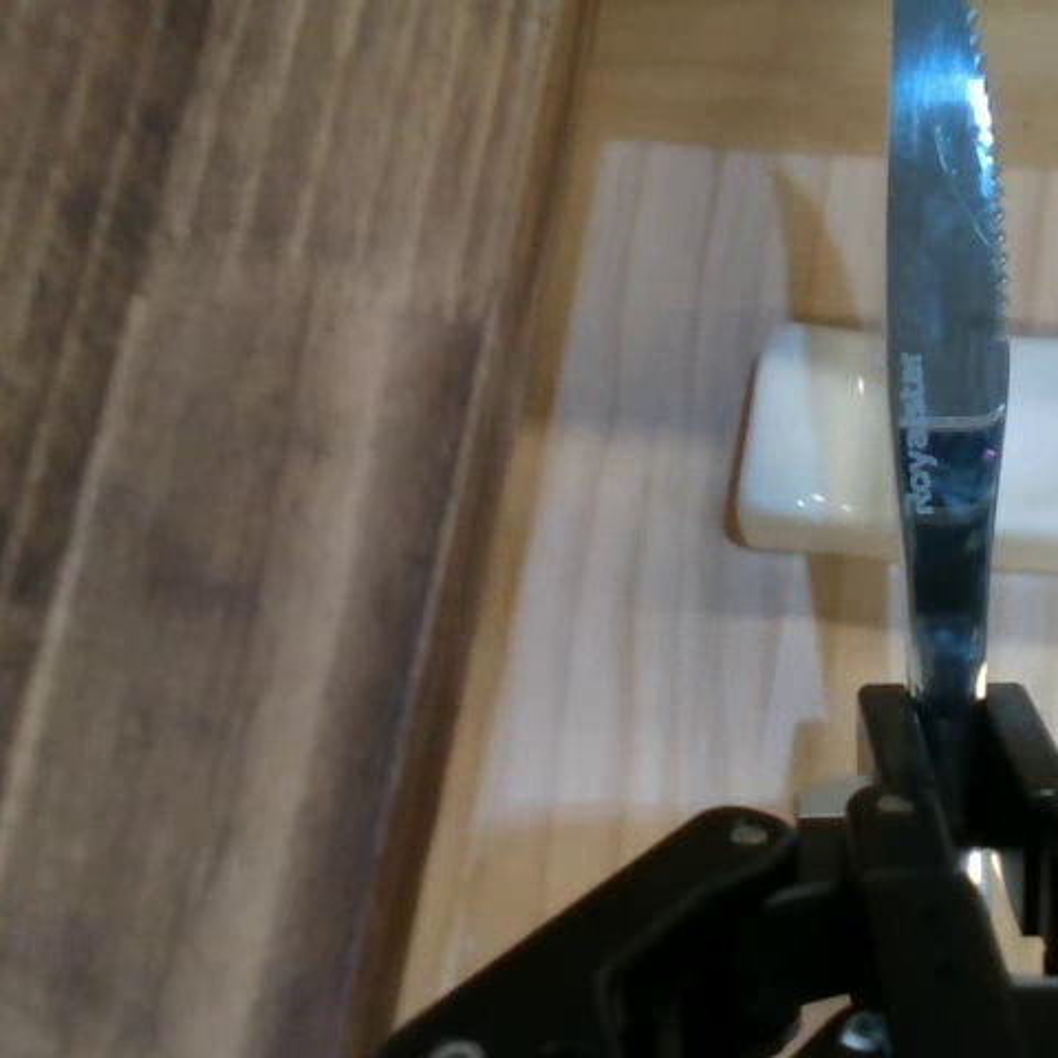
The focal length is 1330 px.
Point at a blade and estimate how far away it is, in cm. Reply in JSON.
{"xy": [948, 351], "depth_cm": 15.2}
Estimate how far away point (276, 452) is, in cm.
17.1
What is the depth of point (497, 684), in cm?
27.1
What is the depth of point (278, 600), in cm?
16.5
